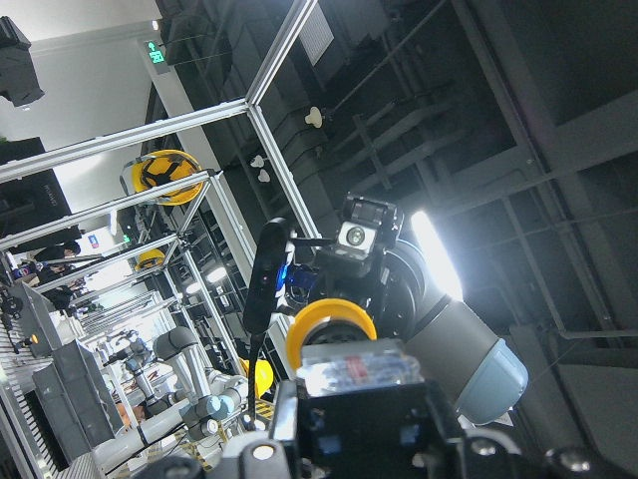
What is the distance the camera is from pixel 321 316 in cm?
18.5

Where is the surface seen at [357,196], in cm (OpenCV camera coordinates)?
(1.9, -2.4, 24.7)

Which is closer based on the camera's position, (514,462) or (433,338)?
(514,462)

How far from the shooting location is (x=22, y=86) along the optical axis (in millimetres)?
1848

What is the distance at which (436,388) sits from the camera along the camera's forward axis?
0.416 feet

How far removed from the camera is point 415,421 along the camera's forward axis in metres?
0.120

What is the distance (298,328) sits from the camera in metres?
0.183

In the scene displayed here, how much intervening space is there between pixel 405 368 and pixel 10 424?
161.8 cm

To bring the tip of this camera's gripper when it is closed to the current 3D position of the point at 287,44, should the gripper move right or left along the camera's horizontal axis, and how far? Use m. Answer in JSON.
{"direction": "left", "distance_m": 0.090}

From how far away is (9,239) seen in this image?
1596 mm

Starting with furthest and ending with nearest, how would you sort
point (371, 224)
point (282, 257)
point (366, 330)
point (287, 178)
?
1. point (287, 178)
2. point (282, 257)
3. point (371, 224)
4. point (366, 330)

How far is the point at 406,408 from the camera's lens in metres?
0.121

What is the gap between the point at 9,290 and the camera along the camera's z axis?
1850mm

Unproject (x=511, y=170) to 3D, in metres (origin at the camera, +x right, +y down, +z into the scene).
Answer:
(1.249, -0.468, 3.038)

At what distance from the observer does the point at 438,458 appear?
109 mm

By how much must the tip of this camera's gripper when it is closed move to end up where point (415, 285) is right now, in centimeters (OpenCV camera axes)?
(5.1, -2.7, 15.3)

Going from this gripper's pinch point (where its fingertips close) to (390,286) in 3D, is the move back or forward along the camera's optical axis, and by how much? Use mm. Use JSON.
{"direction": "forward", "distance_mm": 134}

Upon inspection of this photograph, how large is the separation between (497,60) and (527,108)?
362 millimetres

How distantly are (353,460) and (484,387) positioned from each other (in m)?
0.337

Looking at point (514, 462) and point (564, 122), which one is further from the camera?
point (564, 122)

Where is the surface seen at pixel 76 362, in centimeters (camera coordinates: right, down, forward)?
(-86.4, 42.7, 162.5)

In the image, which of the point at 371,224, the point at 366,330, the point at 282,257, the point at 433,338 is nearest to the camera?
the point at 366,330

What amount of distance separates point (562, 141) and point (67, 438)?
2.845 metres

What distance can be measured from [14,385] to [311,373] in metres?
1.723

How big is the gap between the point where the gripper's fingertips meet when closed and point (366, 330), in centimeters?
3.4

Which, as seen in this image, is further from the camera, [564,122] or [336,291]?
[564,122]
